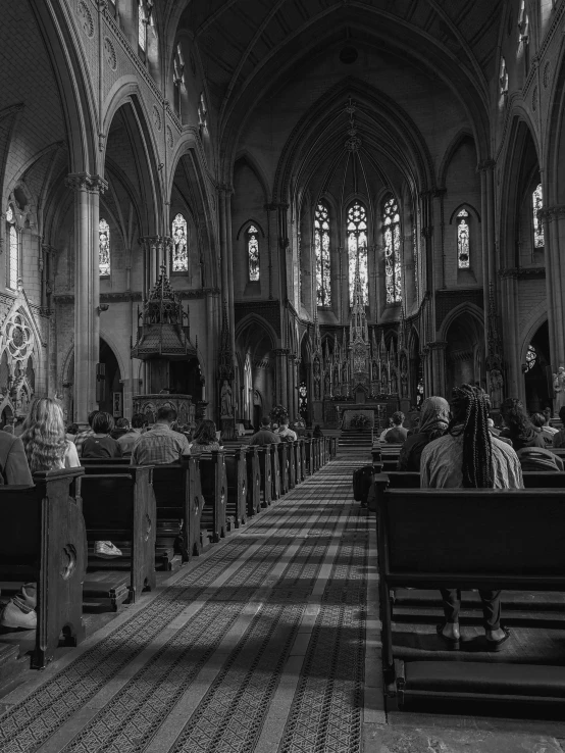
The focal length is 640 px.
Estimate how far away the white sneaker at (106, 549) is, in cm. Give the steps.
Edges: (93, 551), (121, 551)
Real span across the line of sight ≈ 25.6 cm
Span in pixels = 121 − 93 = 28 px
Distance from the camera = focal length × real span ÷ span in pixels = 640 × 25.6 ÷ 28 = 585.1 cm
